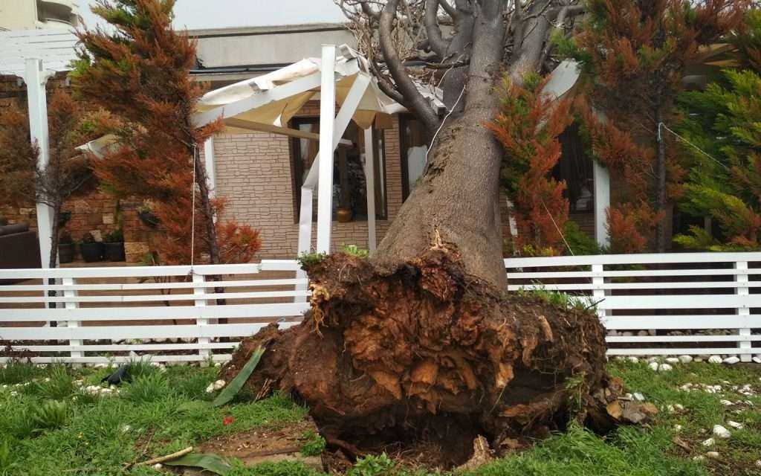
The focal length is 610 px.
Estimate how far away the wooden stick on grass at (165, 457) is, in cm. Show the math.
Opposite edges: (139, 465), (193, 448)
Real size ~ 29.4 cm
Size in the image = sqrt((193 - 139)**2 + (465 - 448)**2) = 57 px
Depth = focal length * real size / size in the image = 610 * 29.4 / 57 = 314.6 cm
